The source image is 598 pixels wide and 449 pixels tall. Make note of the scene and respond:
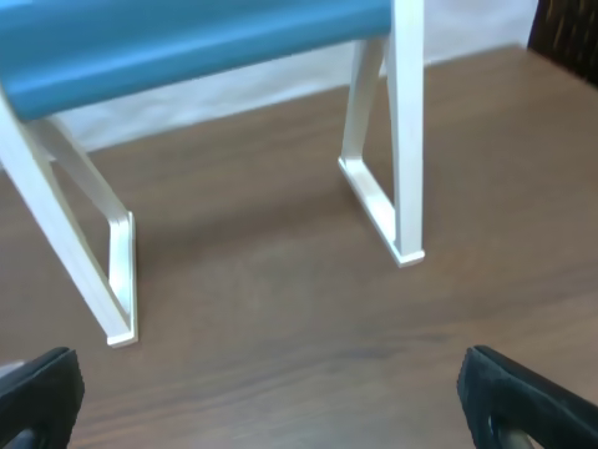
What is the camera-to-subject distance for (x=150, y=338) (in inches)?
14.67

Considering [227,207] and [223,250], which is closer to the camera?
[223,250]

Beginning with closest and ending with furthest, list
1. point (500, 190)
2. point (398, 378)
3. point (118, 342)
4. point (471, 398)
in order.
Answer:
point (471, 398)
point (398, 378)
point (118, 342)
point (500, 190)

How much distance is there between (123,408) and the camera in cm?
33.1

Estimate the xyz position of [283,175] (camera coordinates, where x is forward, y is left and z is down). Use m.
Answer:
(0.511, 0.021, -0.062)

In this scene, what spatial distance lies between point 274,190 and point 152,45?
0.26 metres

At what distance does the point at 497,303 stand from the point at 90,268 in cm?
35.1

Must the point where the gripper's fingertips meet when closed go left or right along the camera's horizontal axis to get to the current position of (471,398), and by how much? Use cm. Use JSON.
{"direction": "right", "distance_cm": 4.6}

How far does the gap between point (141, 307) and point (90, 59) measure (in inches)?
9.51

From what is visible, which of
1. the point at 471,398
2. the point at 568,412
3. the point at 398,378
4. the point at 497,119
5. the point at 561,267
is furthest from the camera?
the point at 497,119

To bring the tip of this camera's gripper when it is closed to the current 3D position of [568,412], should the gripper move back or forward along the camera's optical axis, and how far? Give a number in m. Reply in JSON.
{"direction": "back", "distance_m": 0.031}

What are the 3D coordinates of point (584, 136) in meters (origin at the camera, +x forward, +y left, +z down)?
(0.514, -0.342, -0.106)

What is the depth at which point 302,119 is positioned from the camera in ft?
1.93

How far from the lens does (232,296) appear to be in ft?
1.31

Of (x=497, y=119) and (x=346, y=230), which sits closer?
(x=346, y=230)

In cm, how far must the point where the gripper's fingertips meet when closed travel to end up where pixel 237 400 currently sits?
26.1

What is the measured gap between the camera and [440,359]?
1.128 feet

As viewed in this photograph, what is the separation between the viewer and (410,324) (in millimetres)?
366

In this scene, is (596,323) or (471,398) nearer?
(471,398)

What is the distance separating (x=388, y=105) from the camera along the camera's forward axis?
0.59 meters

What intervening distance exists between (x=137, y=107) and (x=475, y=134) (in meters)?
0.45

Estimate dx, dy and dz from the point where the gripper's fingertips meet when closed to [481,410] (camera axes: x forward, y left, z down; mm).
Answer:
(-9, -46, 9)

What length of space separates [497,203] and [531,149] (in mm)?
108

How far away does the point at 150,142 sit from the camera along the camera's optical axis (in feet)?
1.90

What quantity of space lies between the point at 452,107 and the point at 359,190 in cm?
21.9

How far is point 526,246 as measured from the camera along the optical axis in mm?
413

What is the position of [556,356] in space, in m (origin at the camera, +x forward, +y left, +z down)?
(0.340, -0.205, 0.106)
